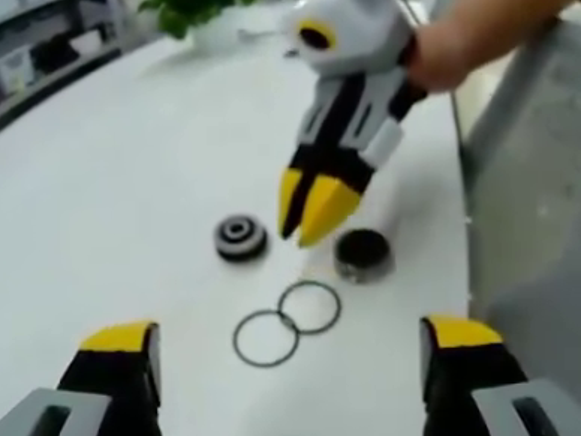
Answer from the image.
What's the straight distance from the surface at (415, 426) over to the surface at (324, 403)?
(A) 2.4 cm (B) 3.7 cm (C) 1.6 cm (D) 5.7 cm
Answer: D
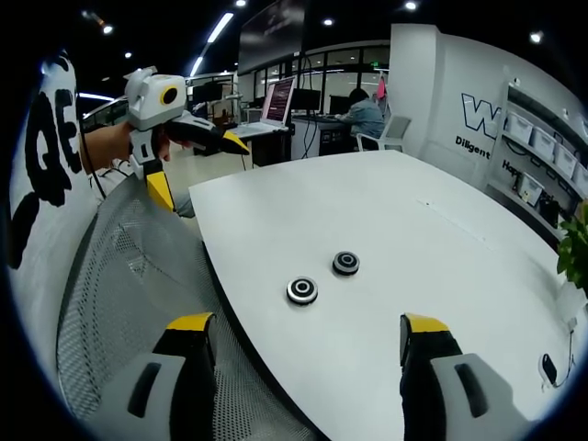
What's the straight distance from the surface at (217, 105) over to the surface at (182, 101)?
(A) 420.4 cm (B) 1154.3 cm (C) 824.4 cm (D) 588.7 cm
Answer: A
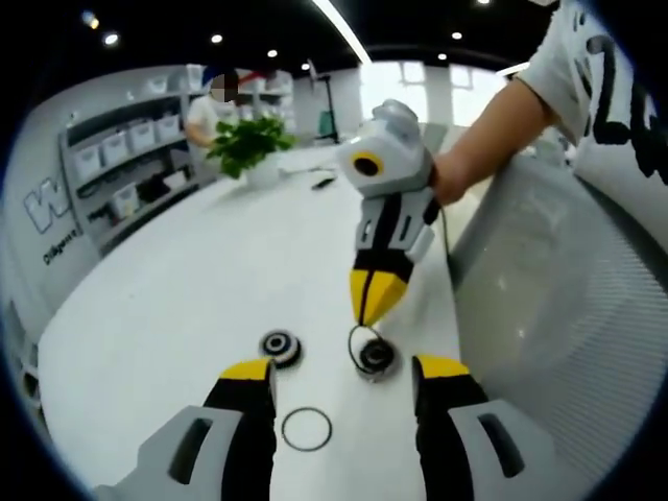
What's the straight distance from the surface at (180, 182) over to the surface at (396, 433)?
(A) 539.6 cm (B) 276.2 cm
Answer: B
